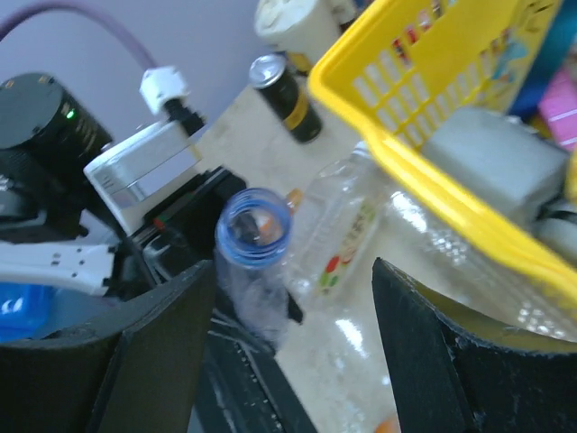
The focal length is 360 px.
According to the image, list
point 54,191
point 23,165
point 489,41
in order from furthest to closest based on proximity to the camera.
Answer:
point 489,41, point 54,191, point 23,165

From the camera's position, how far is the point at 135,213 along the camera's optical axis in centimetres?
19.8

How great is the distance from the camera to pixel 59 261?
17.89 inches

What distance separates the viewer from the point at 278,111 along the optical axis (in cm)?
51.9

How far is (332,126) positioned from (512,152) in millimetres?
308

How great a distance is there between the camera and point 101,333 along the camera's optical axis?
7.0cm

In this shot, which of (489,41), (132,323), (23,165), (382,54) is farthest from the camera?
(489,41)

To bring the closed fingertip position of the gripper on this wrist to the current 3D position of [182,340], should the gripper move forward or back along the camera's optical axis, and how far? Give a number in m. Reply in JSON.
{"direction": "back", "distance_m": 0.045}

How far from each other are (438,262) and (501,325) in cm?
37.1

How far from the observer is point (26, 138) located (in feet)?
0.634

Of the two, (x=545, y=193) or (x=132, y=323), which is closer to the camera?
(x=132, y=323)

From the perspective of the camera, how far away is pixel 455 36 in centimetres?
33.5

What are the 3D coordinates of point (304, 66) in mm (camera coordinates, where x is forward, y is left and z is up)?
(615, -15, 271)

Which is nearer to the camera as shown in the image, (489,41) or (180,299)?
(180,299)

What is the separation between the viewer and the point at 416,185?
219 millimetres

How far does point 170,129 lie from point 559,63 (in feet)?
1.274

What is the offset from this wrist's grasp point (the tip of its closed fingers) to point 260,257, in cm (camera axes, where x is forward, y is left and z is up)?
(0.5, 1.4, 0.2)

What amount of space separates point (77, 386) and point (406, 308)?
0.081 meters

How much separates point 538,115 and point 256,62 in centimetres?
35.2

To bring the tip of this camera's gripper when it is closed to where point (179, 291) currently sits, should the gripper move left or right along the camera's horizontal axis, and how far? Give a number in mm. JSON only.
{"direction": "left", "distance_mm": 32}

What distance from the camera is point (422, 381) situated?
0.291 feet

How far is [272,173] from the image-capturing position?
0.612m

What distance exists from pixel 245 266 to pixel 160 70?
117 mm

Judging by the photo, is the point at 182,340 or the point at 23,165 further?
the point at 23,165

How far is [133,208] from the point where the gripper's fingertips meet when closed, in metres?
0.101

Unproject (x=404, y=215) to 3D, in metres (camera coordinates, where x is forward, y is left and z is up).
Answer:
(0.470, -0.144, 0.009)

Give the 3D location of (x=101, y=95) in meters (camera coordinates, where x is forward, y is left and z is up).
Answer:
(0.621, 0.343, 0.224)
